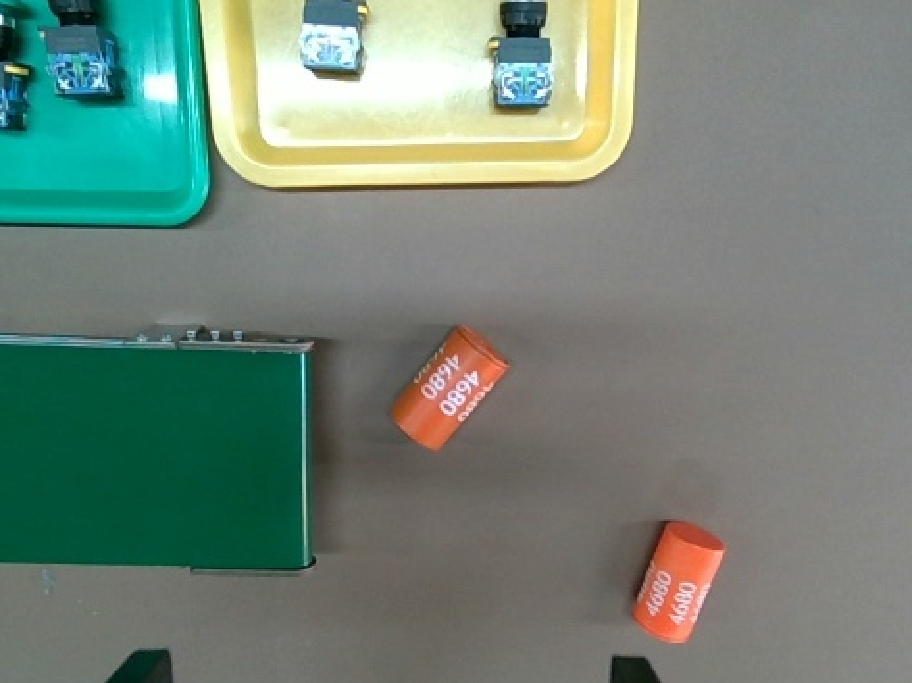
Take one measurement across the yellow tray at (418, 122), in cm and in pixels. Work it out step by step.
Real size ≈ 26.5 cm
Edge pixels: (206, 62), (633, 62)
Apparent size = 633 - 206 = 427 px
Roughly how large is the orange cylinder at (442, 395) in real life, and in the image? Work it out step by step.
Real size ≈ 8.5 cm
Edge pixels: (409, 436), (487, 341)
Apparent size = sqrt((487 - 409)^2 + (436 - 341)^2) = 123 px
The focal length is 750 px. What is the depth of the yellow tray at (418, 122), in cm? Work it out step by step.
Depth = focal length * real size / apparent size = 750 * 26.5 / 427 = 46.5 cm
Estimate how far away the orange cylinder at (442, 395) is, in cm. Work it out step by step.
Depth = focal length * real size / apparent size = 750 * 8.5 / 123 = 51.8 cm
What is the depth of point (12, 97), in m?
0.462
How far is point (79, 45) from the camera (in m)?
0.448
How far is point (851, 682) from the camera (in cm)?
62.8
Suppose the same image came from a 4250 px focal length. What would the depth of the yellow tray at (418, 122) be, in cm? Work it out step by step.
Depth = focal length * real size / apparent size = 4250 * 26.5 / 427 = 263.8 cm
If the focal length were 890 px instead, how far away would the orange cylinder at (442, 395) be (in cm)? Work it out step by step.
Depth = focal length * real size / apparent size = 890 * 8.5 / 123 = 61.5 cm
